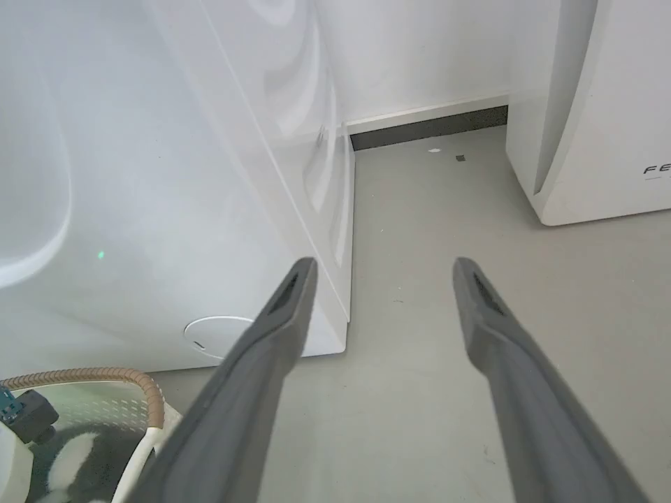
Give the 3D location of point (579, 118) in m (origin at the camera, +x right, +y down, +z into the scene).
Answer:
(0.270, -0.149, 0.347)

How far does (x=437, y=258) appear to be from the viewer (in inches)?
20.70

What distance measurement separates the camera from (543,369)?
6.9 cm

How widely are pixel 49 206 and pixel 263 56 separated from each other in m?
0.213

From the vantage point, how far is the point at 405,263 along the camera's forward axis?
1.767ft

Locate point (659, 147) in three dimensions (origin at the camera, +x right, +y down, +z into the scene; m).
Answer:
(0.389, -0.127, 0.360)

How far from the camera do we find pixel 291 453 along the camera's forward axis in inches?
15.81

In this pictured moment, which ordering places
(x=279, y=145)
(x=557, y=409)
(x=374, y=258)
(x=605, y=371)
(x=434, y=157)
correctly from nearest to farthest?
(x=557, y=409)
(x=279, y=145)
(x=605, y=371)
(x=374, y=258)
(x=434, y=157)

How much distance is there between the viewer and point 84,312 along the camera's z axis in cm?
38.4

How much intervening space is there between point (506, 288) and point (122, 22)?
18.54 inches

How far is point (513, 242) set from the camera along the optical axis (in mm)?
503

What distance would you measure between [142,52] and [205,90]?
0.110 ft

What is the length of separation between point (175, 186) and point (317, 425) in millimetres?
312

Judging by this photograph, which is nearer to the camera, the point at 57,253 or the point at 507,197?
the point at 57,253

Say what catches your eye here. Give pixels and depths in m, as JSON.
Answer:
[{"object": "basket", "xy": [135, 391], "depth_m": 0.359}, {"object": "white FEELBIRD appliance", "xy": [667, 105], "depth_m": 0.320}, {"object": "washing machine", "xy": [143, 175], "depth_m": 0.245}]

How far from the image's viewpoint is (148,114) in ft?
0.695

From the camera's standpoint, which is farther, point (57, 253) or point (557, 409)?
point (57, 253)

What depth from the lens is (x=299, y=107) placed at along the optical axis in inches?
15.48
